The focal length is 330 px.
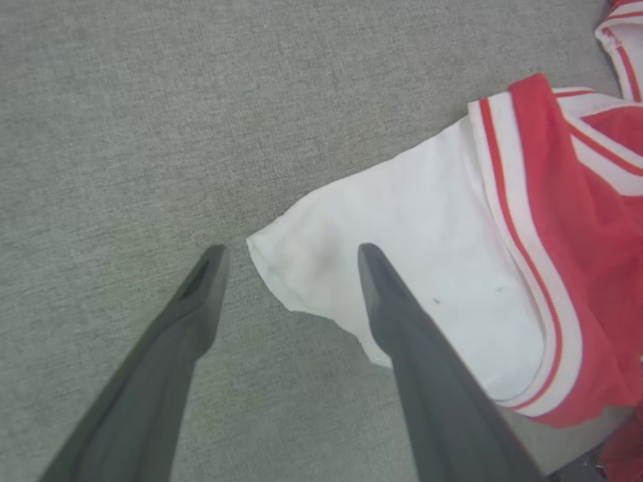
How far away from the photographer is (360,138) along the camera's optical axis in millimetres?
146

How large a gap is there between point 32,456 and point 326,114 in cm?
18.2

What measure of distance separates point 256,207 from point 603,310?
0.515ft

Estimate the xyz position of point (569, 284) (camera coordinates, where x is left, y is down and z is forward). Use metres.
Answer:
(-0.101, 0.018, 0.135)

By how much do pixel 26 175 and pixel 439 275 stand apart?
173 millimetres

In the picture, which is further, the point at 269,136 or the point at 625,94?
the point at 625,94

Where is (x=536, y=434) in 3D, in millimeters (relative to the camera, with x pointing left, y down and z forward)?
(-112, 101, 172)

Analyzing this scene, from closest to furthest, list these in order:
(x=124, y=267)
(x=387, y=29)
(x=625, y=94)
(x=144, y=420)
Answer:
1. (x=144, y=420)
2. (x=124, y=267)
3. (x=387, y=29)
4. (x=625, y=94)

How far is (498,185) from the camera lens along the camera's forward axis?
0.14m

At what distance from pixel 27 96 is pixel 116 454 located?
0.14 meters

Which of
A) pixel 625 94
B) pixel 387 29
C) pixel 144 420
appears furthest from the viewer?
pixel 625 94

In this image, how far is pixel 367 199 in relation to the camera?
144 mm

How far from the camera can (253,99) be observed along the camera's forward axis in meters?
0.14

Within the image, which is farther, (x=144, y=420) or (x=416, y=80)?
(x=416, y=80)

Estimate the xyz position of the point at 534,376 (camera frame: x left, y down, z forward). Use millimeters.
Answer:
(-89, 57, 139)

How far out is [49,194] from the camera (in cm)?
11.9

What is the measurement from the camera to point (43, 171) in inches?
4.69

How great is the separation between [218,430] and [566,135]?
0.19m

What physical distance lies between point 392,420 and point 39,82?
0.21 meters

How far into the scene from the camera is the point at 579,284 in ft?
0.45

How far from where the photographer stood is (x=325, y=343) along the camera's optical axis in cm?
14.2

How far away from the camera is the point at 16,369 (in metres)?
0.12

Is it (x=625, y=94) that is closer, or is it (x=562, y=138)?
(x=562, y=138)
